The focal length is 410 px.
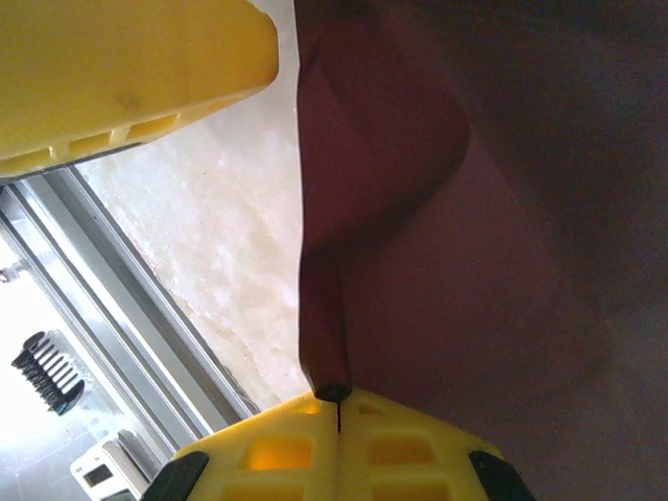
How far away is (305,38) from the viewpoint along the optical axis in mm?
117

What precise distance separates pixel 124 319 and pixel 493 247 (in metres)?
0.186

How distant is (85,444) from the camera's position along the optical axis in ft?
0.940

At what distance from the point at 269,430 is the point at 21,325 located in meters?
0.282

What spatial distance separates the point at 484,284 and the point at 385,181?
0.042 metres

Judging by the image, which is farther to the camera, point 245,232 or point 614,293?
point 245,232

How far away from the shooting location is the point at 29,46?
0.062 meters

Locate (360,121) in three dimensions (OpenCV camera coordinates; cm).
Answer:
(0.8, -3.8, 11.8)

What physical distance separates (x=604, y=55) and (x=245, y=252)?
0.124 metres

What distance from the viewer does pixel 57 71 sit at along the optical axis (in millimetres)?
64

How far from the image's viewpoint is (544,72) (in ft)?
0.307

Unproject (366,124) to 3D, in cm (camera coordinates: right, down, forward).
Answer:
(0.9, -3.7, 11.7)

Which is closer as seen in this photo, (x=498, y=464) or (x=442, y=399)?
(x=498, y=464)

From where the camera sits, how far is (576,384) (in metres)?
0.117

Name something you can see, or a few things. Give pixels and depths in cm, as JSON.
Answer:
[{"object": "paper", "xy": [470, 262], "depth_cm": 12.0}]

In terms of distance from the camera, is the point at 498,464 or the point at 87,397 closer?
the point at 498,464

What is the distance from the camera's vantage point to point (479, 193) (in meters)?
0.112

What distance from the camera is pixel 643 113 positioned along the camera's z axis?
0.088 meters
